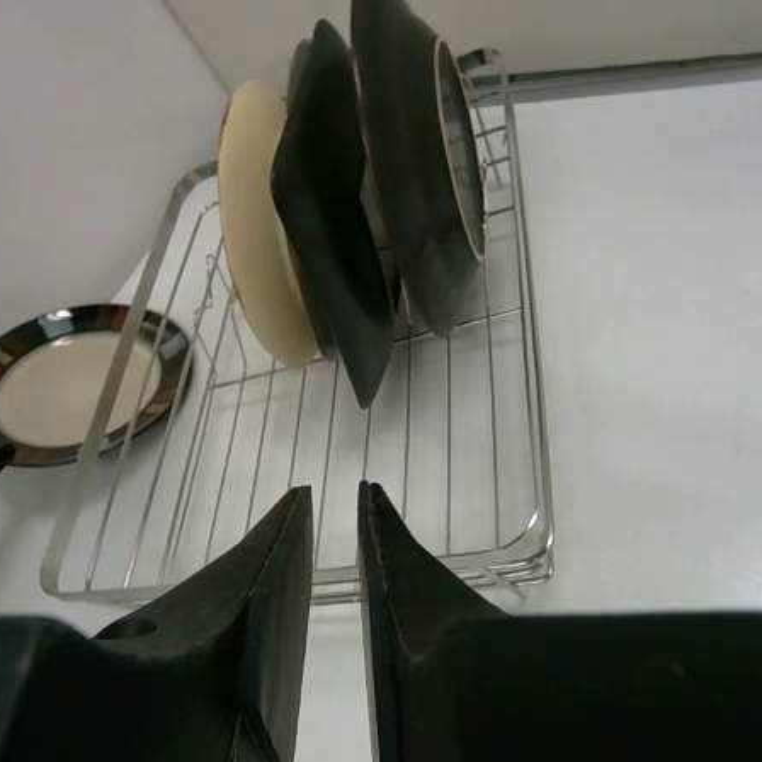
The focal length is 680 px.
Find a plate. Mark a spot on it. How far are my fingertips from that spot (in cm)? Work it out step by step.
Where the fingertips would meet: pixel (335, 500), depth: about 14.9 cm
Plate: pixel (318, 162), depth: about 35.1 cm
Forward = object depth - fingertip depth = 35.1 - 14.9 = 20.2 cm
Right of the fingertips: about -1.6 cm
Down from the fingertips: about -15.1 cm
Distance = sqrt(forward^2 + right^2 + down^2) = sqrt(20.2^2 + (-1.6)^2 + (-15.1)^2) = 25.3 cm
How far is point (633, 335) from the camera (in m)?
0.436
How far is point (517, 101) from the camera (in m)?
0.642
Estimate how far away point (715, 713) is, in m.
0.030
